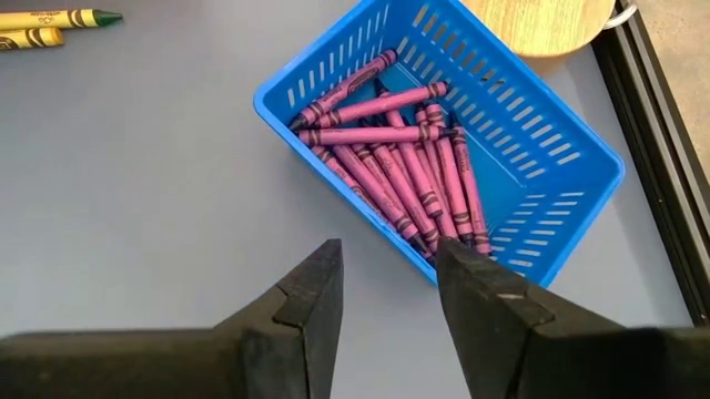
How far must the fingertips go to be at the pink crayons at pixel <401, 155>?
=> 0.108m
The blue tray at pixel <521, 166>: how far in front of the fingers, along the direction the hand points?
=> 0.117m
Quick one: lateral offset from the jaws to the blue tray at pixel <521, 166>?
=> Right 0.092m
